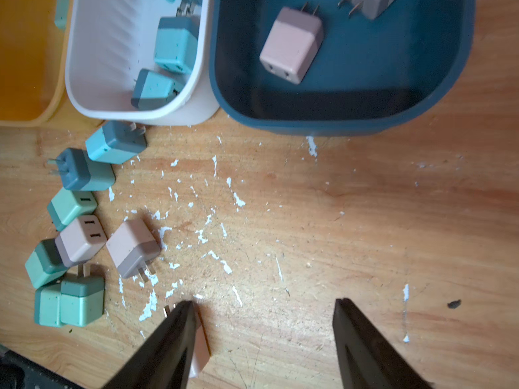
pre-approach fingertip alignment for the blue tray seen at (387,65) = Right: 10.4 cm and up: 8.7 cm
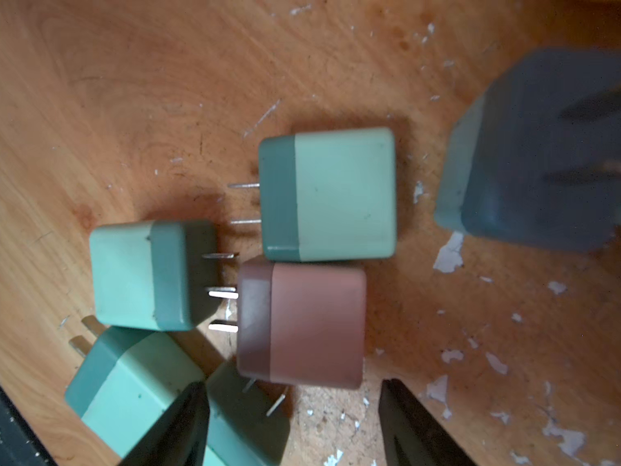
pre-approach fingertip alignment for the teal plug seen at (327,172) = Right: 1.0 cm and up: 6.6 cm
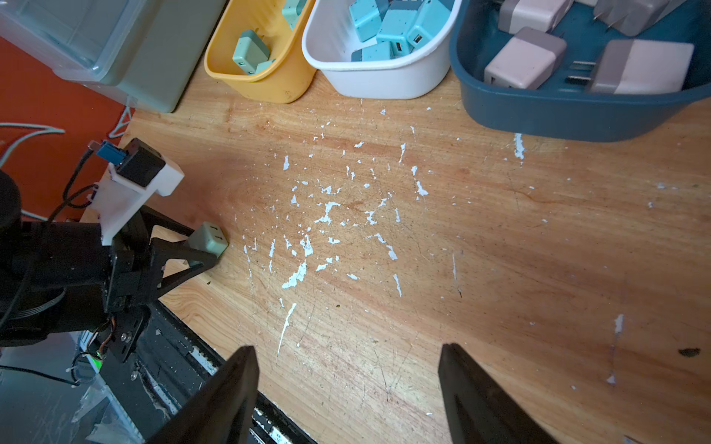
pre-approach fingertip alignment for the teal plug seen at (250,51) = Left: 14.7 cm and up: 12.7 cm
